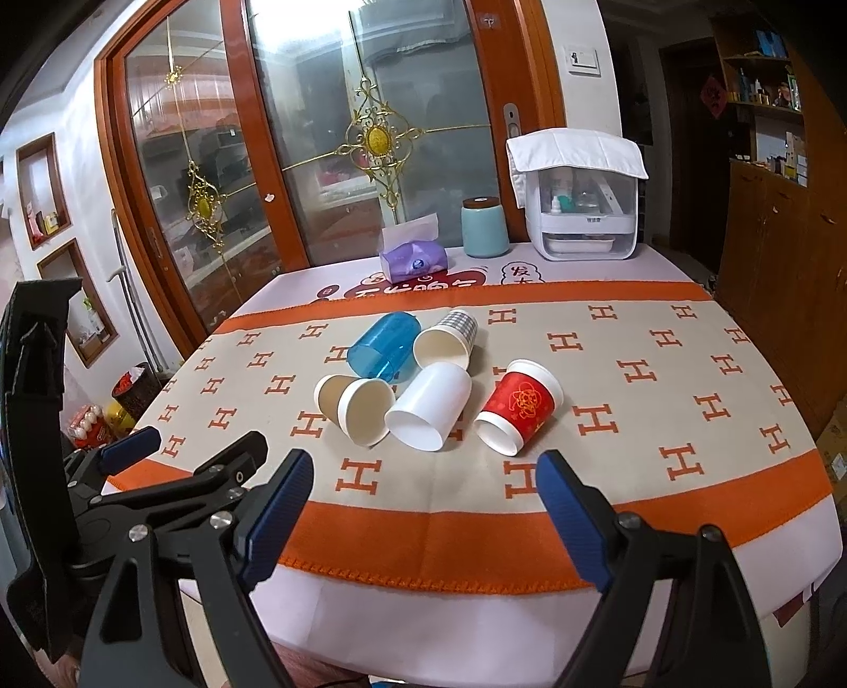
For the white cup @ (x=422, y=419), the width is 2 in.
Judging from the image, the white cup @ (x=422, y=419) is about 4 in long.
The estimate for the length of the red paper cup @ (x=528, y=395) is 4 in.
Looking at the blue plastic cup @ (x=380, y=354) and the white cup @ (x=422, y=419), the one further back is the blue plastic cup.
